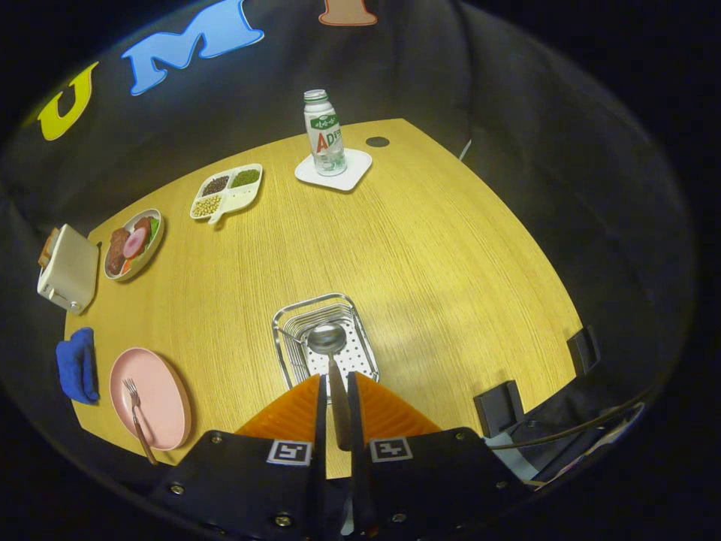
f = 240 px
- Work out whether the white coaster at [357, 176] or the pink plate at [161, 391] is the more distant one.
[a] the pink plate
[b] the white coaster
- b
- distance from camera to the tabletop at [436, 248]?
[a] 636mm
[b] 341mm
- b
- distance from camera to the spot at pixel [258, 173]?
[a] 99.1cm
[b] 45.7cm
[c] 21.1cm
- b
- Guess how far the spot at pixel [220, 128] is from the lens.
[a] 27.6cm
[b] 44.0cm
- b
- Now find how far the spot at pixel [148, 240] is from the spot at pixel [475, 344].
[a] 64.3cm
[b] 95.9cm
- a
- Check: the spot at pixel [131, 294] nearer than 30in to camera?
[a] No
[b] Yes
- b
